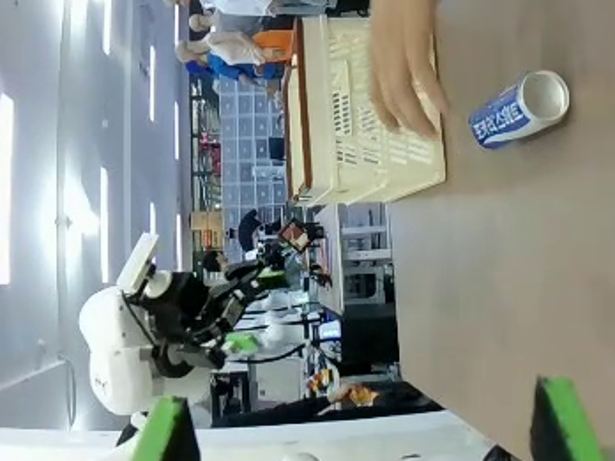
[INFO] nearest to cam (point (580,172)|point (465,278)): point (580,172)
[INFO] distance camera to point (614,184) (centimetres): 50.8
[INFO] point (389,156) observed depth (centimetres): 83.1
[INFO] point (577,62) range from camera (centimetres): 54.7
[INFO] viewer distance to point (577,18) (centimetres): 53.3
